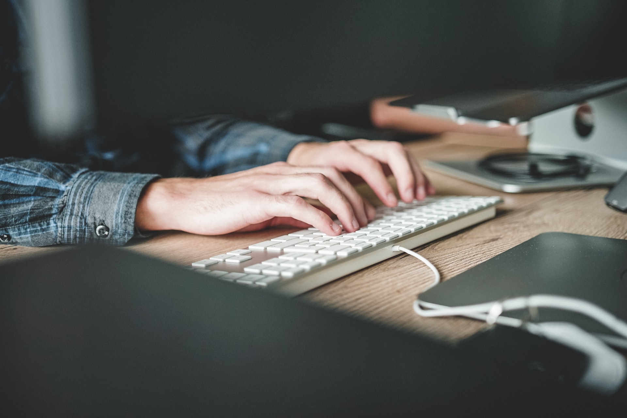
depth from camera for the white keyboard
20.9 inches
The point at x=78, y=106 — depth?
13.7 inches
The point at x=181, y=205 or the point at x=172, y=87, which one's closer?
the point at x=172, y=87
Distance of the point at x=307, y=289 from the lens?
19.7 inches
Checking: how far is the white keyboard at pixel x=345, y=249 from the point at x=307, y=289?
1.9 inches
